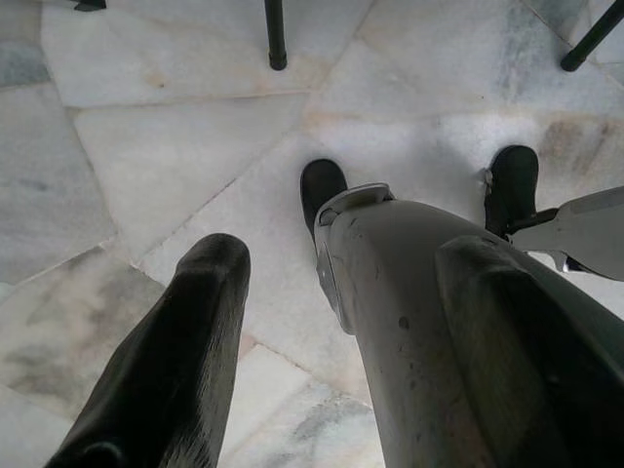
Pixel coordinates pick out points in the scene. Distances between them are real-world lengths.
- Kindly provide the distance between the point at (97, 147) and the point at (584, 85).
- ~70.7 centimetres.
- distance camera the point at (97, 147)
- ~56.2 centimetres.
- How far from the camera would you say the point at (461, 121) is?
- ~57.9 centimetres.
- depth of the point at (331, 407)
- ~65.4 centimetres.
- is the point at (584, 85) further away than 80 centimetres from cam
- No.
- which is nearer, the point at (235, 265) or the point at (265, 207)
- The point at (235, 265).
